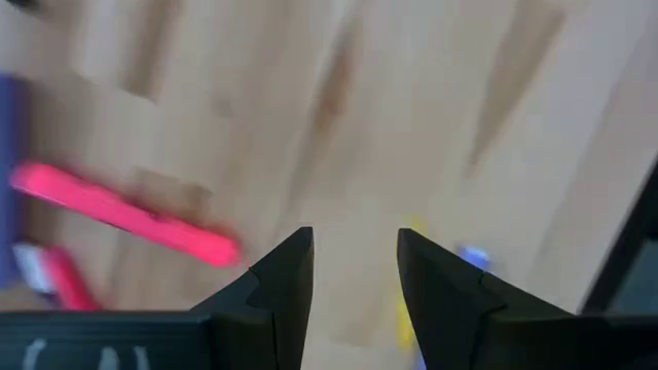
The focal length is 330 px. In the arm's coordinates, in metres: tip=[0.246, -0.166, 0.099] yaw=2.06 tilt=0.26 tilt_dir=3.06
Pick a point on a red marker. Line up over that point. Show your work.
Red marker: at (39, 180)
Where the gripper would land: (326, 198)
Gap right in the picture ≈ -0.157 m
Gap up in the picture ≈ 0.016 m
Picture right, in the arm's axes = (cos(yaw), sin(yaw)) = (cos(2.06), sin(2.06)) = (-0.470, 0.883)
Picture up, in the arm's axes = (-sin(yaw), cos(yaw)) = (-0.883, -0.470)
Move = gap right * picture right + gap up * picture up = -0.157 * (-0.470, 0.883) + 0.016 * (-0.883, -0.470) = (0.060, -0.146) m
Goal = tip + move = (0.246, -0.166) + (0.060, -0.146) = (0.306, -0.312) m
Distance to move = sqrt(0.060^2 + (-0.146)^2) = 0.158 m
Already lined up (within 0.02 m)? 0.158 >= 0.02, so no
